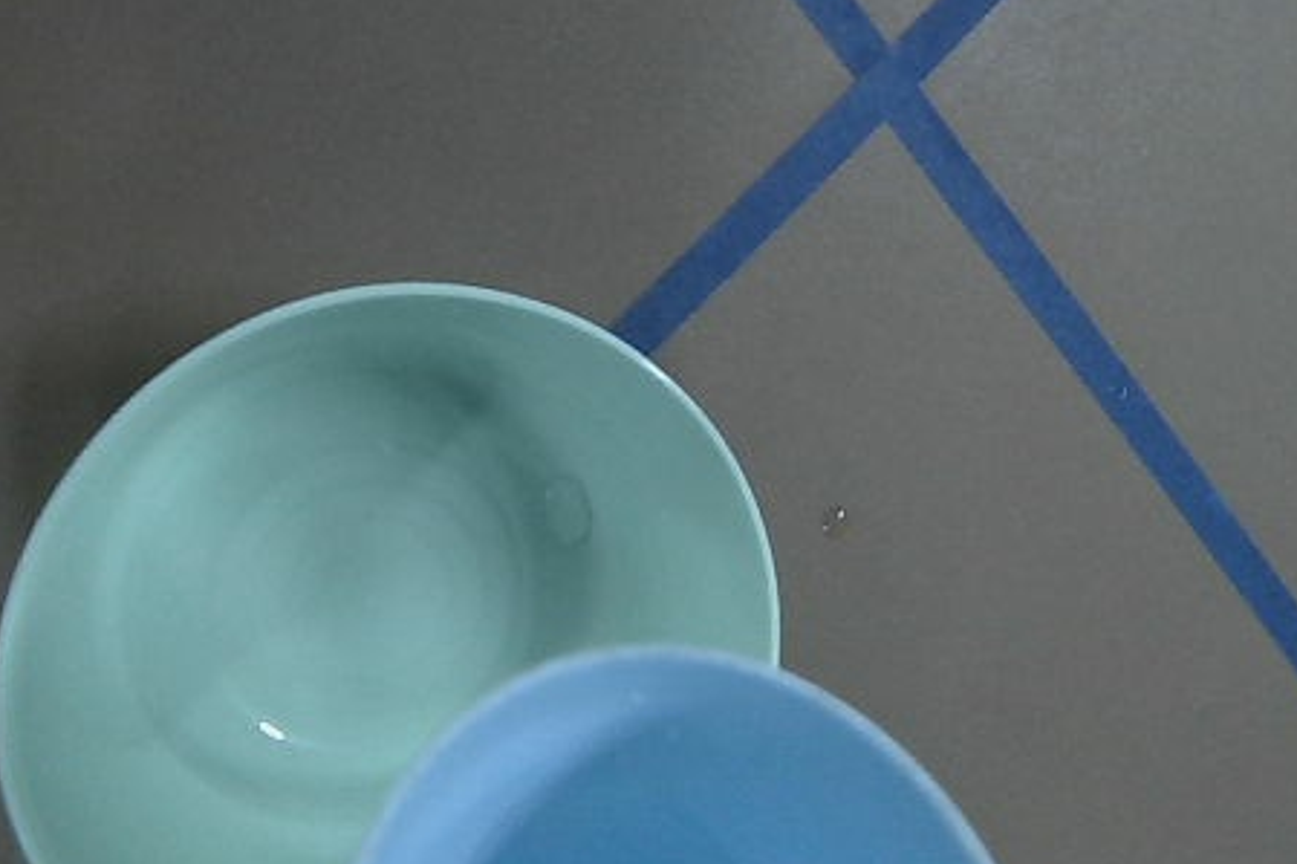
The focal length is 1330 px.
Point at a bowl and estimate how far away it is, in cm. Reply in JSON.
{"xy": [382, 501], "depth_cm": 23.7}
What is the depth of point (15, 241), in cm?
21.8
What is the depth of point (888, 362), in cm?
26.8
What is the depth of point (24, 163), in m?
0.217
